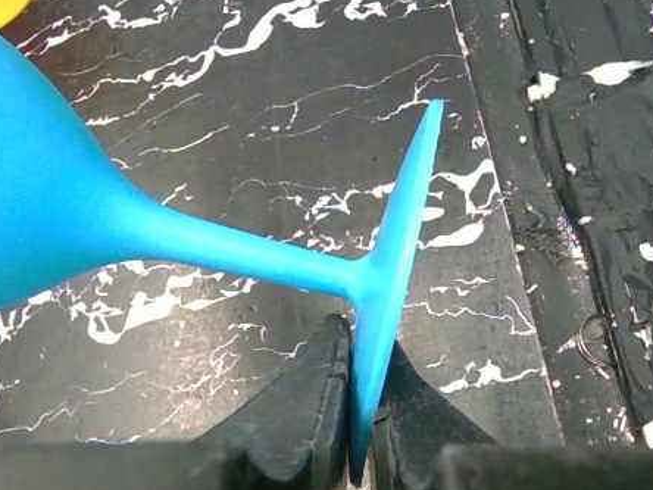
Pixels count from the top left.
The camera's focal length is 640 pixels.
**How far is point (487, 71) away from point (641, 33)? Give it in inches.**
Around 2.9 in.

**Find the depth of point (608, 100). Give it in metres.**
0.290 m or so.

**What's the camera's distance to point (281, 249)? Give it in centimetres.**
Estimated at 12.5 cm.

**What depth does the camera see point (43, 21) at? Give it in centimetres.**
Approximately 42.0 cm.

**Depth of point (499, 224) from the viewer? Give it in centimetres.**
Around 28.3 cm.

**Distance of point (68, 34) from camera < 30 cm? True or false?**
false

